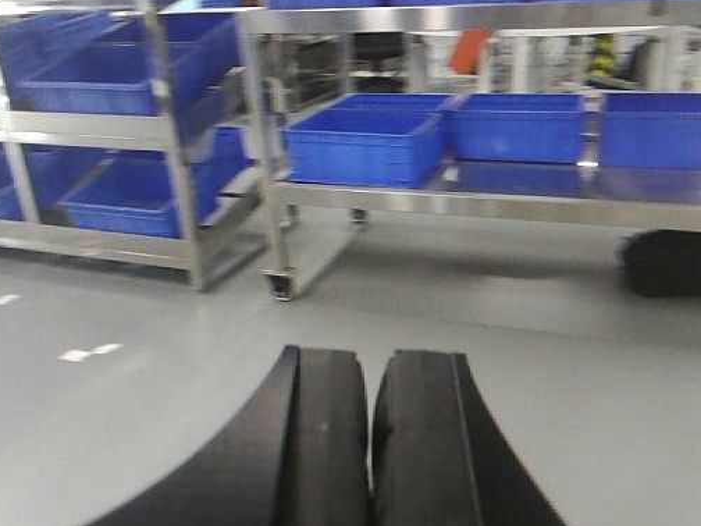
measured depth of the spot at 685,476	137.9 centimetres
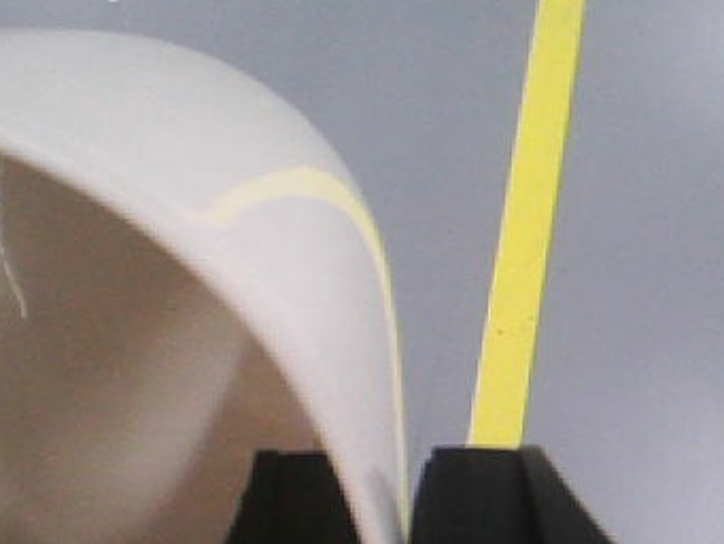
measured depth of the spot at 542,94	128.4 centimetres
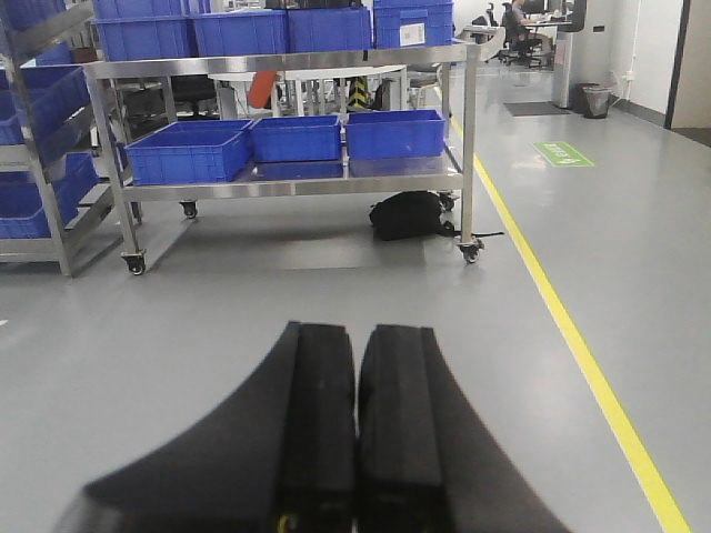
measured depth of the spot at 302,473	7.5 centimetres
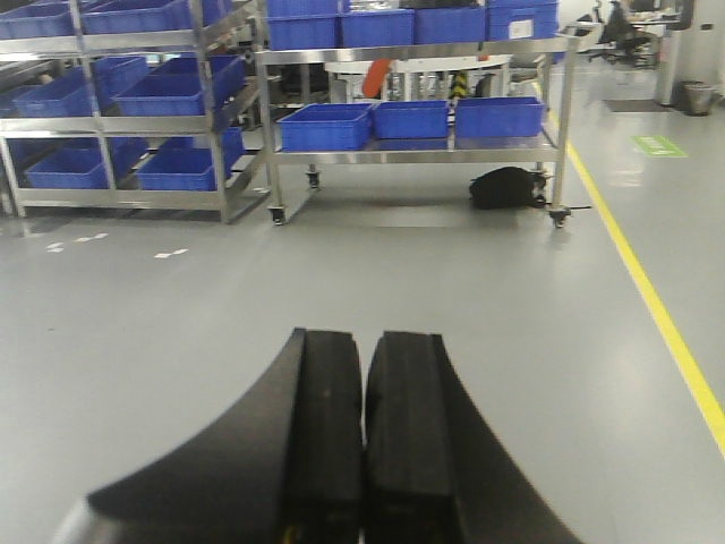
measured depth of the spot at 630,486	125.5 centimetres
